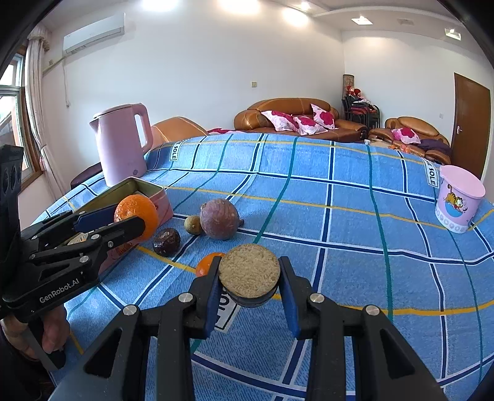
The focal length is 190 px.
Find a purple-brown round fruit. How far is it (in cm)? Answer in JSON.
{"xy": [218, 218], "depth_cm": 20.5}
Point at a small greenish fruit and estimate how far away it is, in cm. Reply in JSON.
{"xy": [192, 224], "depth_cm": 22.9}
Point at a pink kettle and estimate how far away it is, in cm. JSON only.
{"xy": [122, 143], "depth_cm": 39.1}
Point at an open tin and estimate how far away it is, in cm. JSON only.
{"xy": [161, 202], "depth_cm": 25.6}
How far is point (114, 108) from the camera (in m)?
0.336
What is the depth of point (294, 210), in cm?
26.5
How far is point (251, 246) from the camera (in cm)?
10.7
